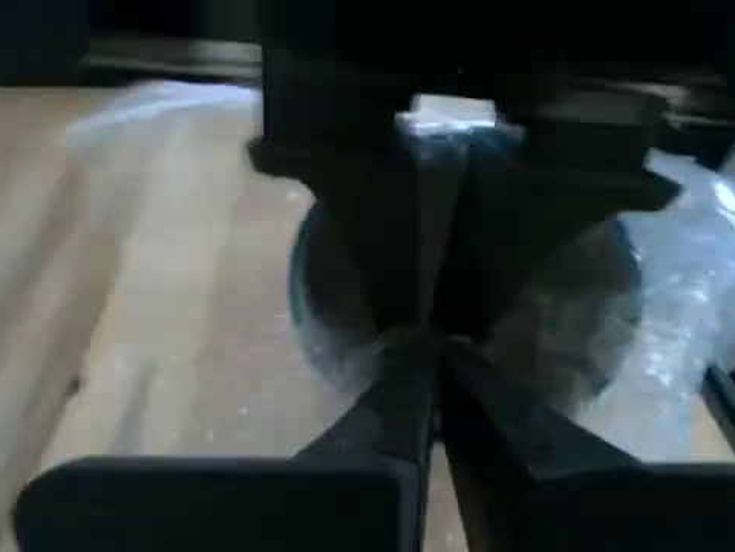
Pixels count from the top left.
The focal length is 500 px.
Less than 5in from the camera: is that where point [277, 258] is?
1. Yes
2. No
=> 2. No
Estimate the camera's range to point [280, 362].
1. 9in
2. 7in
=> 1. 9in
whether point [29, 399] is farther from the viewer than point [536, 212]
1. No
2. Yes
=> 2. Yes
More than 1in between the camera and point [466, 483]?
1. Yes
2. No
=> 1. Yes
Depth estimate for point [13, 322], please.
1. 1in
2. 2in
3. 5in
4. 10in
=> 4. 10in
What's the z-distance of point [334, 351] from the camera?
1. 8in
2. 12in
3. 5in
4. 19in
=> 3. 5in
Next, the distance between point [29, 399] and point [536, 212].
1. 9in
2. 6in
=> 1. 9in
